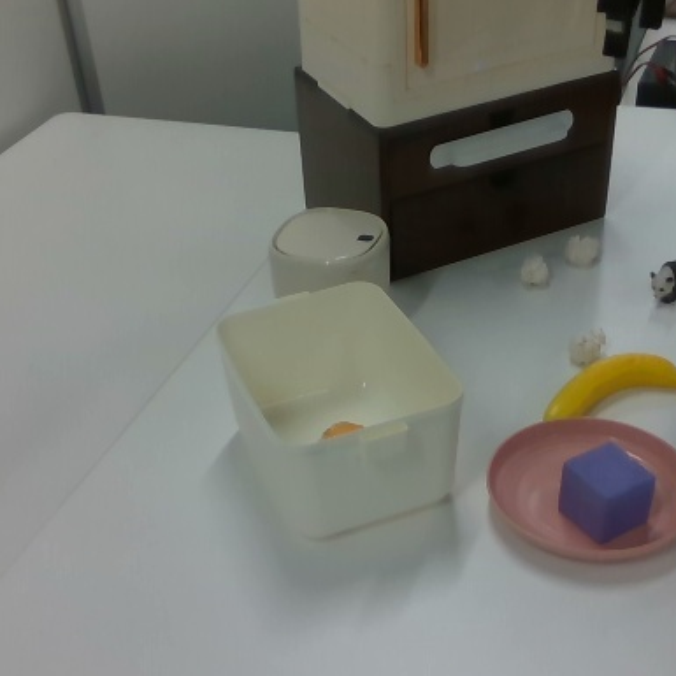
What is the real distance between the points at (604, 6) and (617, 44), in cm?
4.2
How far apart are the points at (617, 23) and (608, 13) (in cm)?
2.2
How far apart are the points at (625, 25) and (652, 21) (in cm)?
9.6
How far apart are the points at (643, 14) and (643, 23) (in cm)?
0.9
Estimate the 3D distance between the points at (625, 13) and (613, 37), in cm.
3.4
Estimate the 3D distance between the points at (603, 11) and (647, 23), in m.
0.12
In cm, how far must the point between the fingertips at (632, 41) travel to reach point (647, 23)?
4.4
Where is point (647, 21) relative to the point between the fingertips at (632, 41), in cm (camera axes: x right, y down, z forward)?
2.1, -2.8, 2.7
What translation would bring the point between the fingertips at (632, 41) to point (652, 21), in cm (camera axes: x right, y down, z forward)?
2.6, -2.7, 2.4
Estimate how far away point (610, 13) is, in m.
0.95
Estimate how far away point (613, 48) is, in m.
0.99
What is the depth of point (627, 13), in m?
0.96
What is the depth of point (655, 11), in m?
1.05
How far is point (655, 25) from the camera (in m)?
1.05
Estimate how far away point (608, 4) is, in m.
0.95
